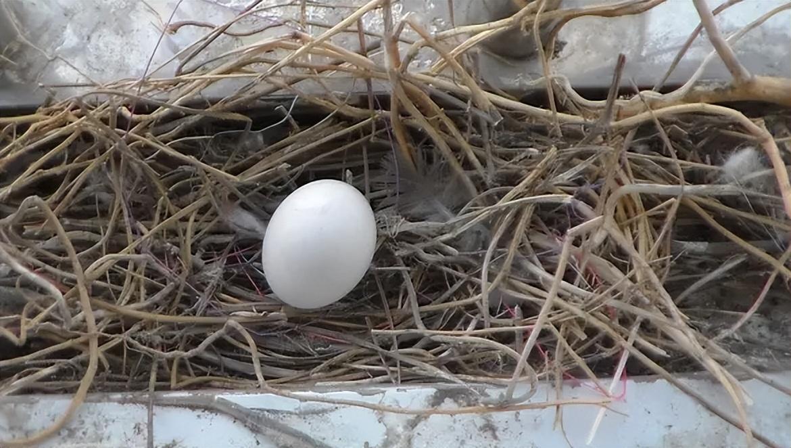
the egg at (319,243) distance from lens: 24.5 centimetres.
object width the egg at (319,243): 2.9 centimetres.
